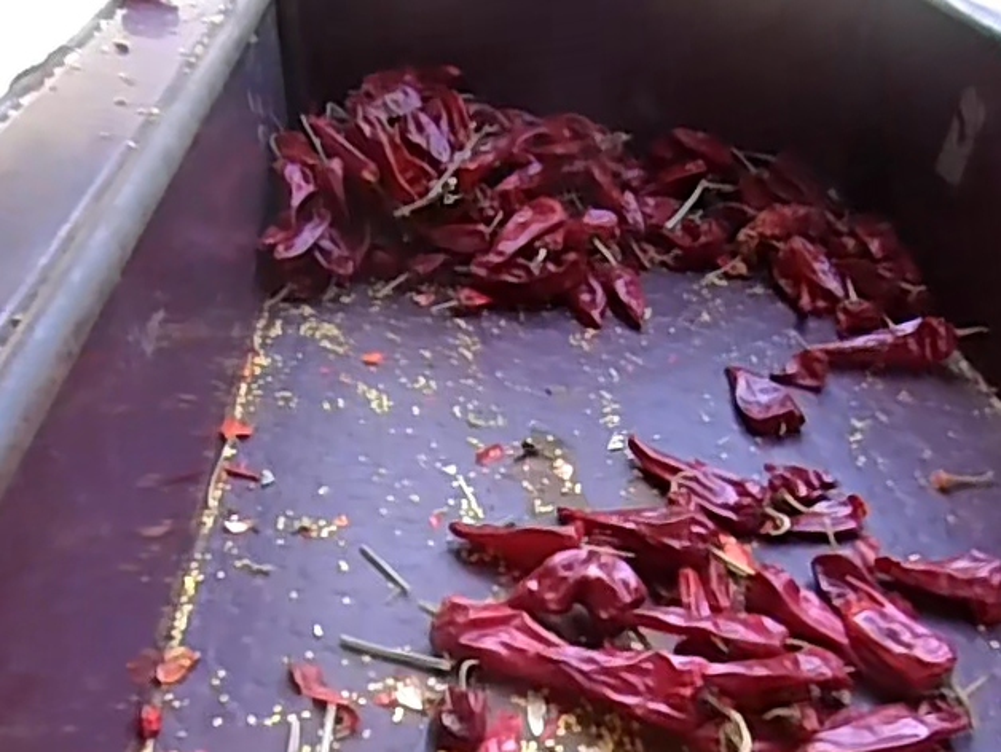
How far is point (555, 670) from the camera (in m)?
0.428
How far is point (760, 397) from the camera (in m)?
0.636
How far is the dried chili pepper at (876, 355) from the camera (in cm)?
68.3
